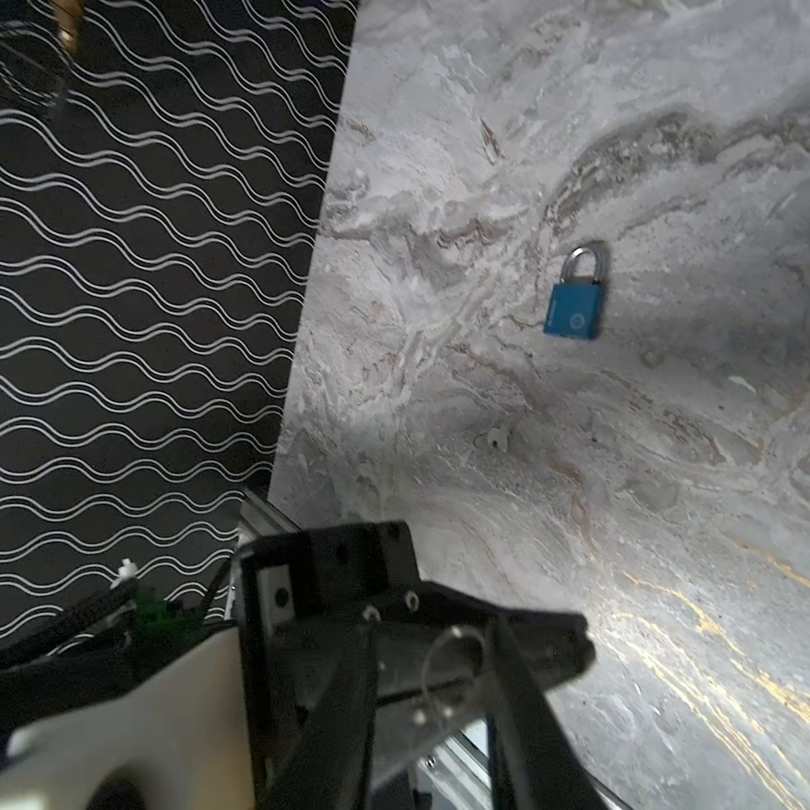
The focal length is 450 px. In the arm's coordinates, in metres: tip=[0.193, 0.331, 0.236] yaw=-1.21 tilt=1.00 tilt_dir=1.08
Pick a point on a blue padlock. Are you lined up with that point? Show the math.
Blue padlock: pixel (576, 296)
Spot straight below the gripper: (720, 556)
Error right in the image: about -0.063 m
Error up in the image: about 0.158 m
Image right, in the arm's axes = (cos(yaw), sin(yaw)) = (cos(-1.21), sin(-1.21)) = (0.353, -0.936)
Image up, in the arm's axes = (-sin(yaw), cos(yaw)) = (0.936, 0.353)
Move = error right * image right + error up * image up = -0.063 * (0.353, -0.936) + 0.158 * (0.936, 0.353) = (0.126, 0.115) m
New position = tip + move = (0.193, 0.331) + (0.126, 0.115) = (0.319, 0.446) m
Length of the move = sqrt(0.126^2 + 0.115^2) = 0.171 m
Lined up (within 0.02 m)? 0.171 >= 0.02, so no
